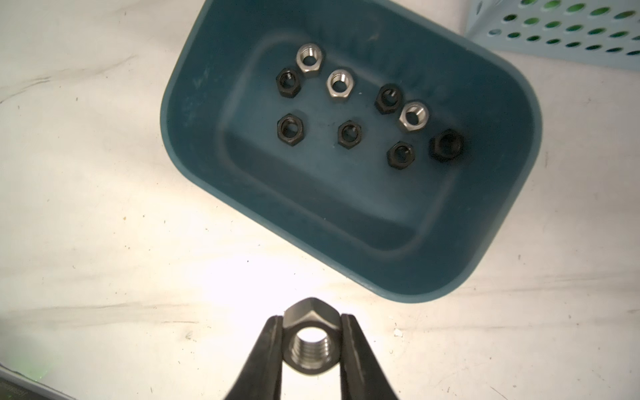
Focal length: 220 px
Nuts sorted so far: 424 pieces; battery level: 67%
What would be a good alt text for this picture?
A gripper holds a metal hex nut over a marbled surface beside a teal bin with more nuts inside.
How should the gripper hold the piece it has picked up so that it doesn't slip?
Firmly, by its flat sides
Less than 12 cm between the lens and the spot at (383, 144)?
Nope
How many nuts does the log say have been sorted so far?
The log says 424 pieces have been sorted so far.
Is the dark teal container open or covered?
Open
